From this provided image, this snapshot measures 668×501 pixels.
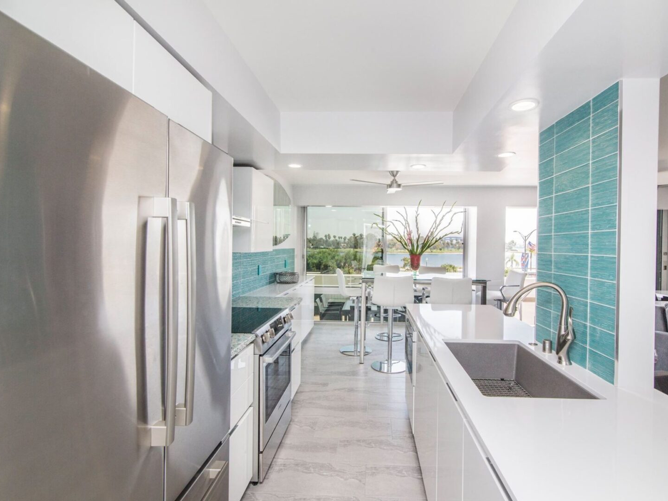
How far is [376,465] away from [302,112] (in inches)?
101

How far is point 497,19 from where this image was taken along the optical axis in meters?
1.58

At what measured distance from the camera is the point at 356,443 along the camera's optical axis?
8.51ft

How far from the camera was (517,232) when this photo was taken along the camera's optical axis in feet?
20.8

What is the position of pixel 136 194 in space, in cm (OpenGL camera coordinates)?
(-49, 14, -95)

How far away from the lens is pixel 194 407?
1.30 meters

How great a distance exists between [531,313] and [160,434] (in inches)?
275

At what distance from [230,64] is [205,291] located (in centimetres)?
120

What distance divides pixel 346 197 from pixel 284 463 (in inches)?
176

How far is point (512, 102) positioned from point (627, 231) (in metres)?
0.76

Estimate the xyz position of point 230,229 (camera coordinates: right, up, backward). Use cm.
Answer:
(-45, 9, -163)

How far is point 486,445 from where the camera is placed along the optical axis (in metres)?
0.96

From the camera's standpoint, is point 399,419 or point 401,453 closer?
point 401,453

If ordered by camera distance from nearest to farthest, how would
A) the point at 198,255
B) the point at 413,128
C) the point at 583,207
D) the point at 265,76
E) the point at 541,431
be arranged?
the point at 541,431, the point at 198,255, the point at 583,207, the point at 265,76, the point at 413,128

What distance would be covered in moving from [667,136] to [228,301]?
345 centimetres

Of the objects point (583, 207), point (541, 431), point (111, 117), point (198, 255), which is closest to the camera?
point (111, 117)

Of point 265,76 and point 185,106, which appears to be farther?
point 265,76

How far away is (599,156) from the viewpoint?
1520mm

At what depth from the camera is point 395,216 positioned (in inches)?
254

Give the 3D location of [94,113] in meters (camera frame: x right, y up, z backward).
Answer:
(-0.51, 0.30, -0.83)

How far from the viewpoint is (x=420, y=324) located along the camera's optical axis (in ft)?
7.93

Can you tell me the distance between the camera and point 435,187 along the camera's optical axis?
595cm

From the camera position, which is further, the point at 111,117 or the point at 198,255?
the point at 198,255
